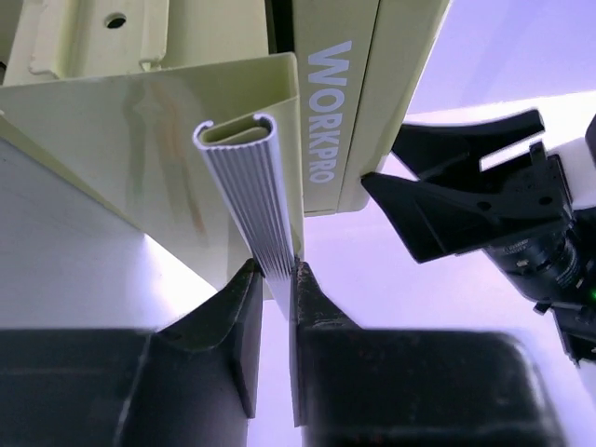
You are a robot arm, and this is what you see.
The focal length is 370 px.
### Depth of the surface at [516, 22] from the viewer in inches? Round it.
21 in

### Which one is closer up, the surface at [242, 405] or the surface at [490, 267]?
the surface at [242, 405]

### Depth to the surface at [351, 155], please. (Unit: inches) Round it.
9 in

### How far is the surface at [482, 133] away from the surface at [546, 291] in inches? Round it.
6 in

